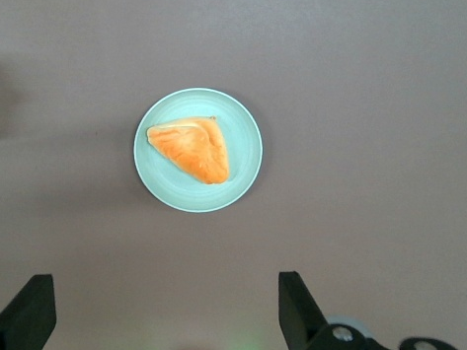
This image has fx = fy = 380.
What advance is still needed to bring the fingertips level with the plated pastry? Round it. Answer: 42cm or so.
